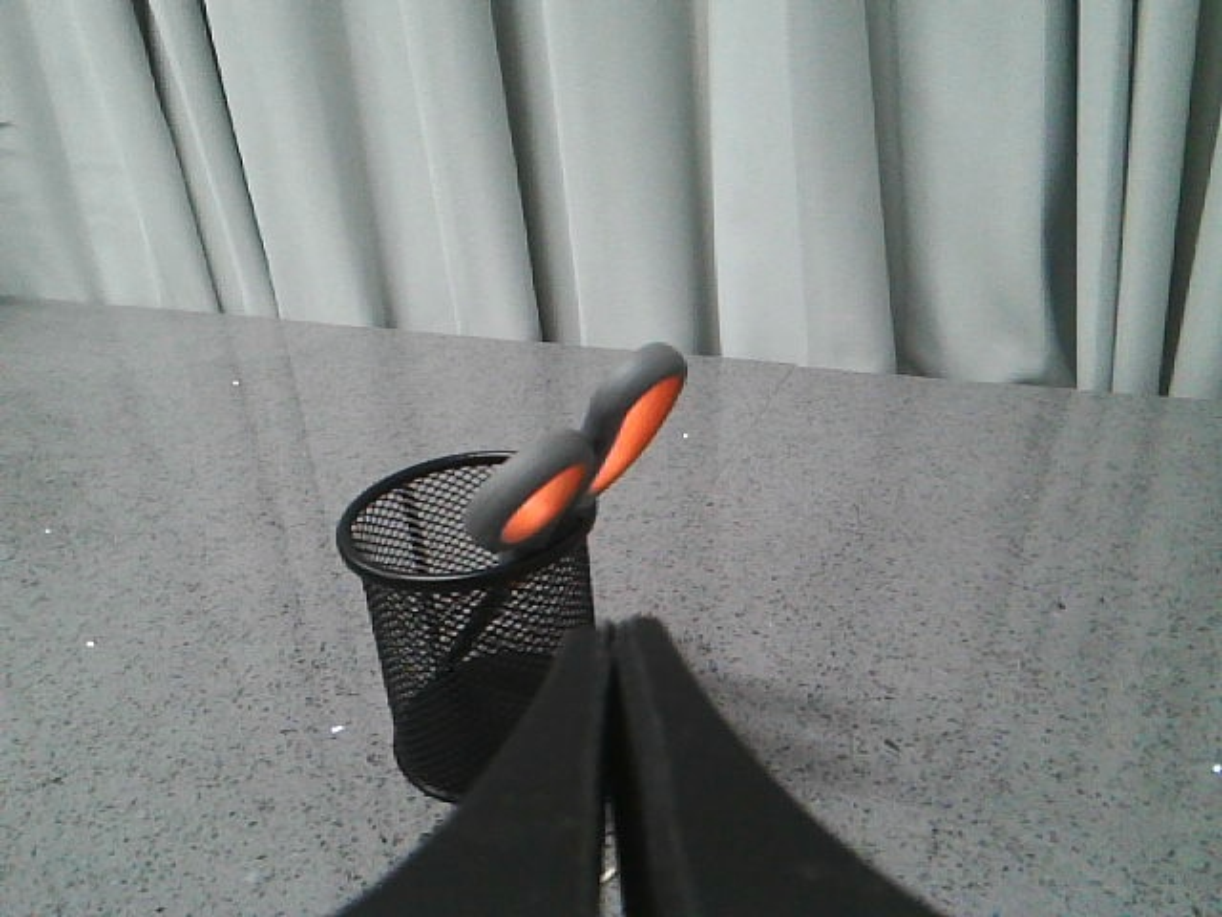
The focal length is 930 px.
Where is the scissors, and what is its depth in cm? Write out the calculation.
Position in the image: (558, 476)
Edge pixels: (477, 544), (687, 363)
Apparent span = √((687 - 477)² + (544 - 363)²) = 277 px
Physical span ≈ 7.4 cm
Depth = focal length · physical span / apparent span = 930 · 7.4 / 277 = 24.8 cm
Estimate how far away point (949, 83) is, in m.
0.597
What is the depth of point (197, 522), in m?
0.526
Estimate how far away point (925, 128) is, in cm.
61.6
